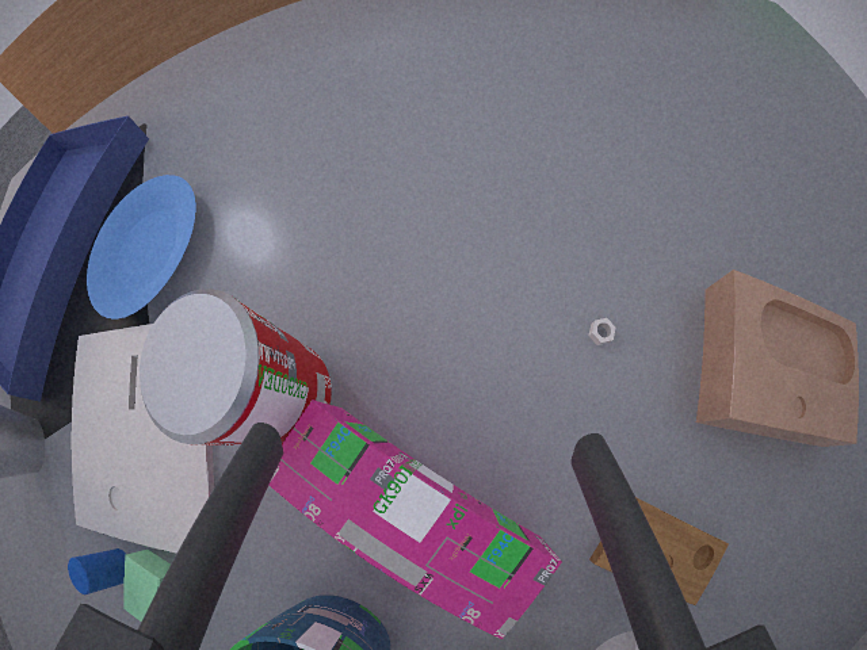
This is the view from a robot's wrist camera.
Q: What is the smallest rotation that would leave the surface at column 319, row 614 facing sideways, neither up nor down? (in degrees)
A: 5
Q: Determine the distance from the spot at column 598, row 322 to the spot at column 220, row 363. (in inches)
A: 8.9
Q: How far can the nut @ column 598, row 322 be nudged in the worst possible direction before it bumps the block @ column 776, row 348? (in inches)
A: 3.2
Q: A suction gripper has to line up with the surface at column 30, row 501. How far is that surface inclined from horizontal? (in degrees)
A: 0
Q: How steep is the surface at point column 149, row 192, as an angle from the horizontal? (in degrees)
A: 27
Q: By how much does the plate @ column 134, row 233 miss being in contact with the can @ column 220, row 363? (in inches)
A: 4.1
